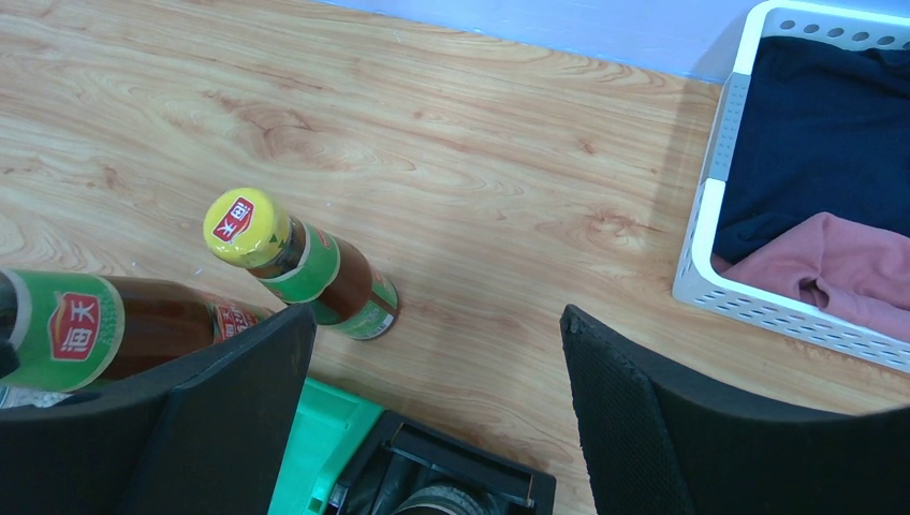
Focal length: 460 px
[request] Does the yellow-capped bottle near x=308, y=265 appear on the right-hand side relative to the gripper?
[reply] no
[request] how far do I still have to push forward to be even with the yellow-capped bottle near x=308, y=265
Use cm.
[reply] 5.5 cm
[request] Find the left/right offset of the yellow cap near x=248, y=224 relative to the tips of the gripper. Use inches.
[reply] 3.0 in to the left
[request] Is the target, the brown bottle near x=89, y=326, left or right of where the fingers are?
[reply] left
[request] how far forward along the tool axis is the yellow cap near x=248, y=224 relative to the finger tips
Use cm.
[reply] 4.7 cm
